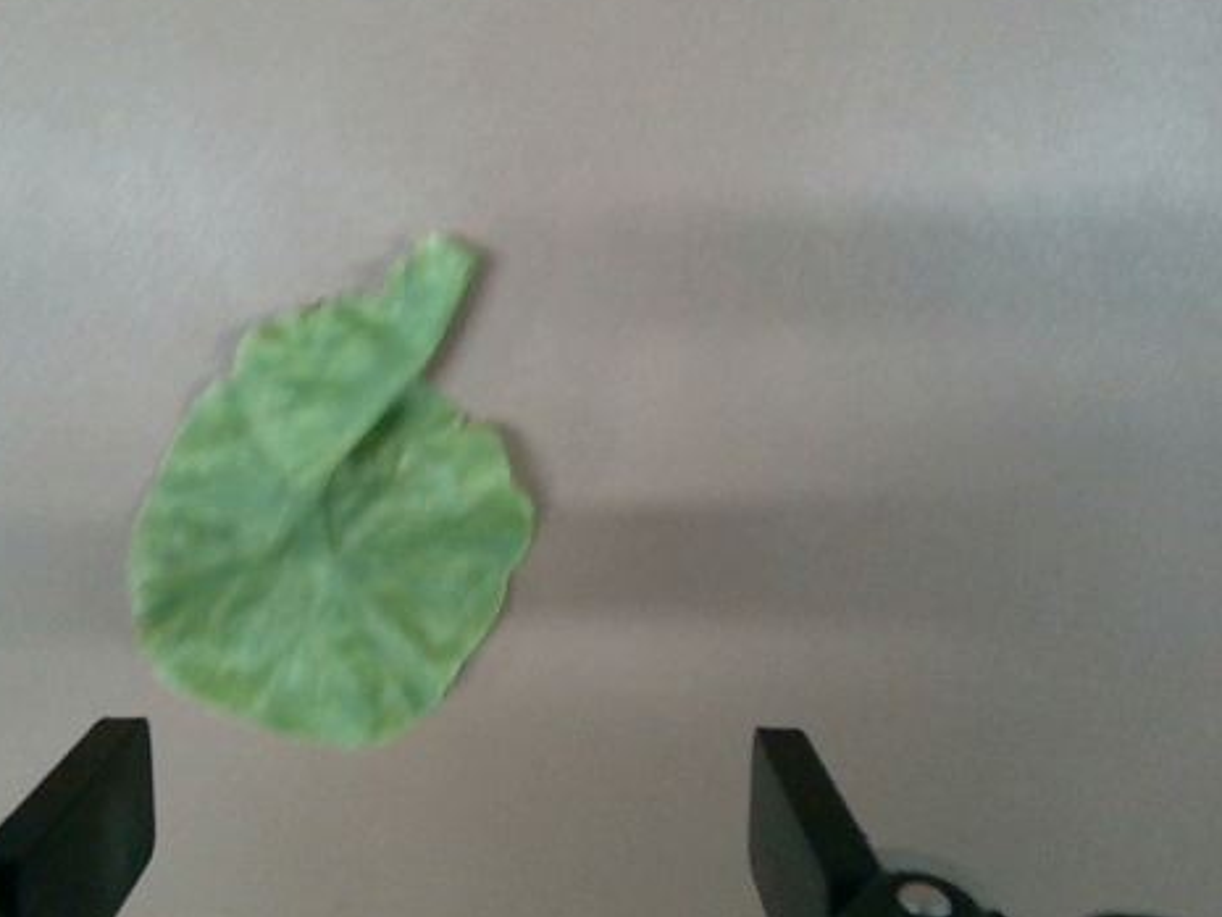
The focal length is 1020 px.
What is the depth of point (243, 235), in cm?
28.0
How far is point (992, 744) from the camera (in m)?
0.300
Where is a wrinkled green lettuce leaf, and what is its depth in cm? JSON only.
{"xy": [332, 537], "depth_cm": 28.8}
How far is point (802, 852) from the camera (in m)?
0.122
